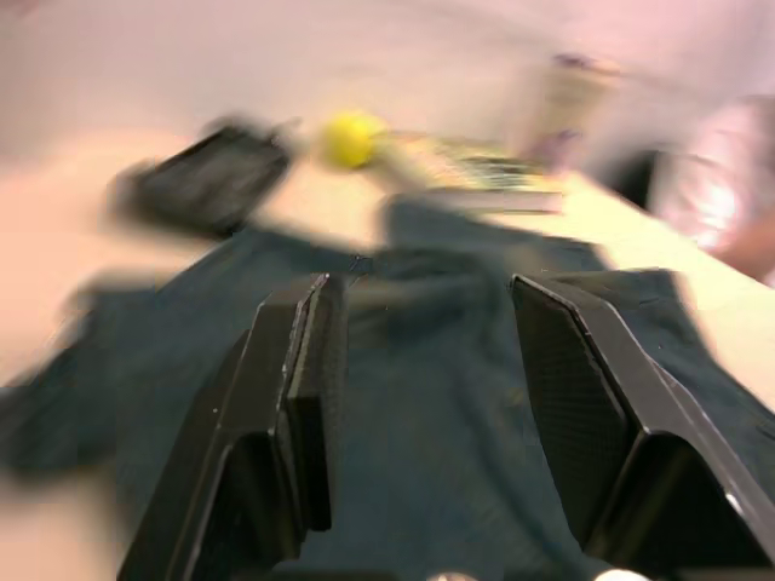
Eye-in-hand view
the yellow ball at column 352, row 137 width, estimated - 7 cm
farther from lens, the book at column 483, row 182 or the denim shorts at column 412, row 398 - the book
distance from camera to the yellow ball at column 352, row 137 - 56 cm
